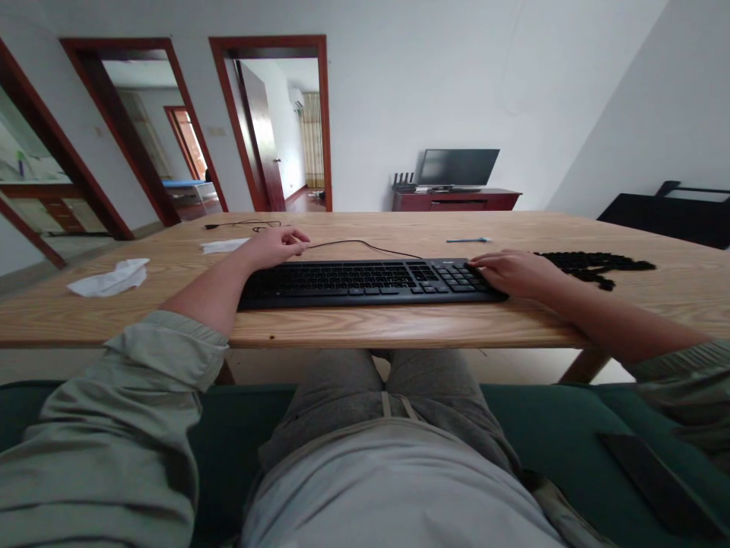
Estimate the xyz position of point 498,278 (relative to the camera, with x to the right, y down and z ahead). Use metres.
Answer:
(0.192, 0.009, 0.364)

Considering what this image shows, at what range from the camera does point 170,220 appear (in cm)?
278.3

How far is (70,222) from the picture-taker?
2.226 meters

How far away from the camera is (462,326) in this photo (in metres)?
0.317

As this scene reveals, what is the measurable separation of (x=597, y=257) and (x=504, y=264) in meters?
0.327

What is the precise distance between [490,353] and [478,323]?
3.278ft

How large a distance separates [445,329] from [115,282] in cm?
53.4

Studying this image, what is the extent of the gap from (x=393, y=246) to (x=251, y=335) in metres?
0.393

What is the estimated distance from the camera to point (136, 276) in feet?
1.257

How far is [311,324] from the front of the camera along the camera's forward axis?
30.5 cm

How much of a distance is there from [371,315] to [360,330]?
0.036 metres

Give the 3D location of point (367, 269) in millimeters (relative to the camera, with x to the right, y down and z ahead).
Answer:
(1, -10, 416)

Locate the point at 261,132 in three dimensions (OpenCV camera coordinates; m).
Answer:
(-1.107, -1.991, 2.368)

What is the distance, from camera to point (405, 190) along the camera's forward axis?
236.3 centimetres

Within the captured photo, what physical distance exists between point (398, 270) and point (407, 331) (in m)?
0.157

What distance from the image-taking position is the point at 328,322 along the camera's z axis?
12.16 inches

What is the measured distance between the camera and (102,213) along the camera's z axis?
6.399 ft

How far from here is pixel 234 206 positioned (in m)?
2.601
